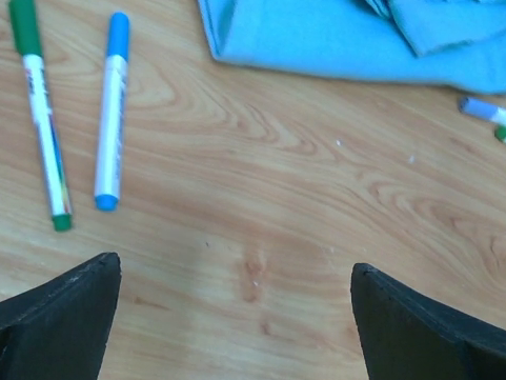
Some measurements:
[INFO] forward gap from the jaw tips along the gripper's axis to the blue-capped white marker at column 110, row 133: 10 cm.
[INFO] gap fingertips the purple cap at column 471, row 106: 29 cm.
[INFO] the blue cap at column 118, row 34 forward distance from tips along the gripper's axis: 16 cm.
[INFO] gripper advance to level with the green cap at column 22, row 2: 16 cm.
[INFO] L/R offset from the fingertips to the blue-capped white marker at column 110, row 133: Left 7 cm.
